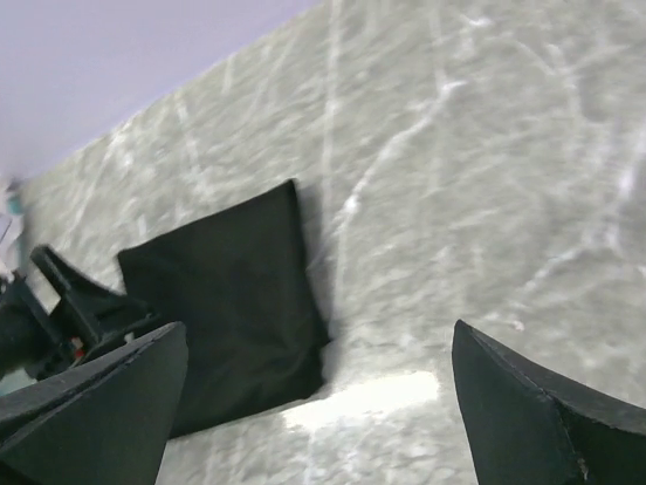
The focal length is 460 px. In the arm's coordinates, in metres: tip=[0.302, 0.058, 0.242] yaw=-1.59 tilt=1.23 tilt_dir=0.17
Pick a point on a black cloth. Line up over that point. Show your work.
Black cloth: pixel (224, 274)
Spot straight below the gripper: (472, 387)
Error right in the picture: about -0.237 m
Error up in the picture: about 0.118 m
Picture right, in the arm's axes = (cos(yaw), sin(yaw)) = (cos(-1.59), sin(-1.59)) = (-0.019, -1.000)
Picture up, in the arm's axes = (-sin(yaw), cos(yaw)) = (1.000, -0.019)
Move = error right * picture right + error up * picture up = -0.237 * (-0.019, -1.000) + 0.118 * (1.000, -0.019) = (0.123, 0.235) m
Target = tip + move = (0.302, 0.058) + (0.123, 0.235) = (0.425, 0.293) m
Length of the move = sqrt(0.123^2 + 0.235^2) = 0.265 m
Lined up before moving (within 0.02 m)? 0.265 >= 0.02, so no
